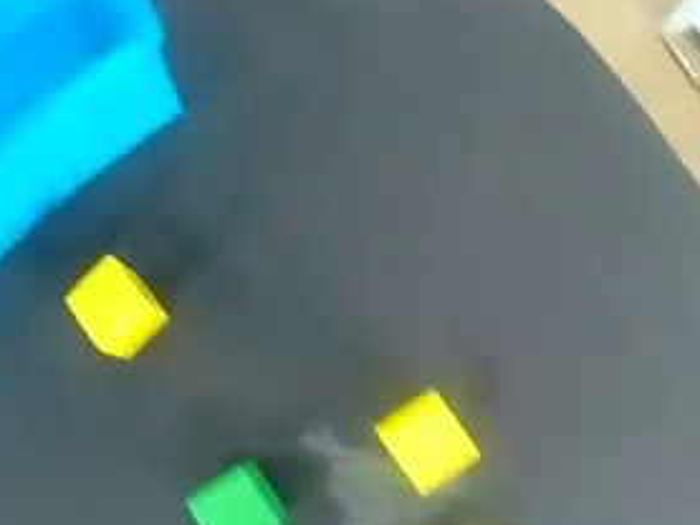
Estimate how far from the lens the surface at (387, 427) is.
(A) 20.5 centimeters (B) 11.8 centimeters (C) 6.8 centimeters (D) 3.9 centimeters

A

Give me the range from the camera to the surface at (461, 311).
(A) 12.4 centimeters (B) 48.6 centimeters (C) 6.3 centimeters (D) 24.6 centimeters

D

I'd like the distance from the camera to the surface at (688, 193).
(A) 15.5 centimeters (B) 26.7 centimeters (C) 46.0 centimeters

B

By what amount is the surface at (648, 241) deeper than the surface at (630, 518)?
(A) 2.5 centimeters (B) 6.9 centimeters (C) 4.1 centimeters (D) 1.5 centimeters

C

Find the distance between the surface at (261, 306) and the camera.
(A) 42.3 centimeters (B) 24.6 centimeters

B

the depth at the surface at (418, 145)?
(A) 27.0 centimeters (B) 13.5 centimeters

A

